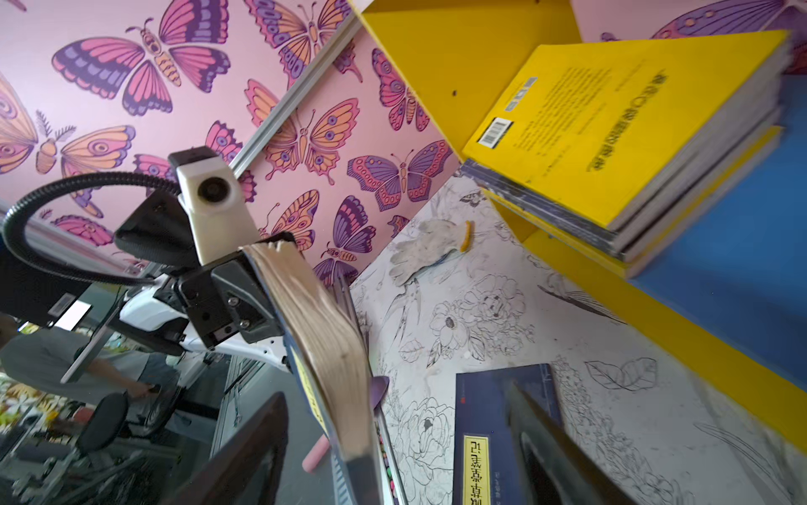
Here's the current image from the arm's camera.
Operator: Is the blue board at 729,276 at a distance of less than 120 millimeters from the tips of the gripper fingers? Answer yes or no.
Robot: no
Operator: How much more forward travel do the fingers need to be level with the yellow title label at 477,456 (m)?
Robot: approximately 0.146 meters
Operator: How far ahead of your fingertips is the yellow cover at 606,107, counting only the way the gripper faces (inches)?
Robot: approximately 8.0 inches
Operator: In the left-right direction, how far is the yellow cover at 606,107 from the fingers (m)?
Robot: 0.175 meters right
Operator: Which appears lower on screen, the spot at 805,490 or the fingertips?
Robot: the spot at 805,490
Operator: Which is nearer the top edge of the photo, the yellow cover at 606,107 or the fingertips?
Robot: the yellow cover at 606,107
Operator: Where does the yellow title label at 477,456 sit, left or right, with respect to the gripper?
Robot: right
